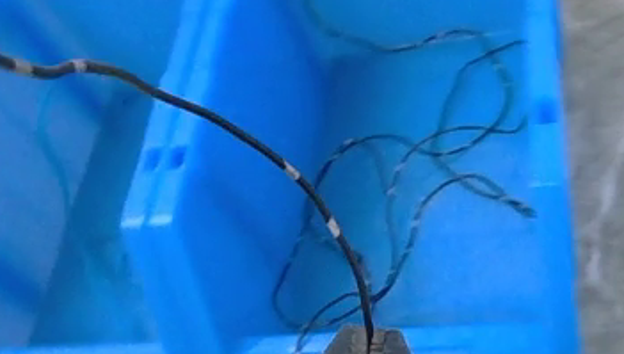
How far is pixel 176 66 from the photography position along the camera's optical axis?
13.42 inches

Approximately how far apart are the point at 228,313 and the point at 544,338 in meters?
0.13

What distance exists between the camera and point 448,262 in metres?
0.36

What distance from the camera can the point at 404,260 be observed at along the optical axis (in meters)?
0.37

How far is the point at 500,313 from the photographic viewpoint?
34.0 cm

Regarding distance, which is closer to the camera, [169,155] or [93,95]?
[169,155]

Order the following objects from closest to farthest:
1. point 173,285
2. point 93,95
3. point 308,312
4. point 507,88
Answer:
1. point 173,285
2. point 308,312
3. point 507,88
4. point 93,95

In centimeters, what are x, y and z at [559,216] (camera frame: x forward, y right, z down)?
(24.8, 8.2, 1.3)

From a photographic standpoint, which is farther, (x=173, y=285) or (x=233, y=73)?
(x=233, y=73)

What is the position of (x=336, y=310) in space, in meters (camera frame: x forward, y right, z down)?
(0.367, 0.013, 0.064)

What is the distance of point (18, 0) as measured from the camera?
1.510ft

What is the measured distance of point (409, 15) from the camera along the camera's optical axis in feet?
1.44

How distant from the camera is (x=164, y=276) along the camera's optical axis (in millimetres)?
300

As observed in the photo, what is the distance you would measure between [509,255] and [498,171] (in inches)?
1.95

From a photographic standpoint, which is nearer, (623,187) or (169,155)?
(169,155)

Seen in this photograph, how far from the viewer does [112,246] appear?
44.8 centimetres

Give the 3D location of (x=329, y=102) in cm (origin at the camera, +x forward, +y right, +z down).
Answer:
(45.4, 1.2, -4.2)

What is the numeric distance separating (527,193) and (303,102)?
0.430ft

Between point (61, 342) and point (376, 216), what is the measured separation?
0.18 meters

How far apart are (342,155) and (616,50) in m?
0.16

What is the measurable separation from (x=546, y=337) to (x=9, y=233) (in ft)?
0.96

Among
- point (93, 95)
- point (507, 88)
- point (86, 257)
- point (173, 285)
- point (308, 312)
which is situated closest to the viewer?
point (173, 285)

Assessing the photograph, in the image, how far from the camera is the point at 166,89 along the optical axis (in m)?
0.33
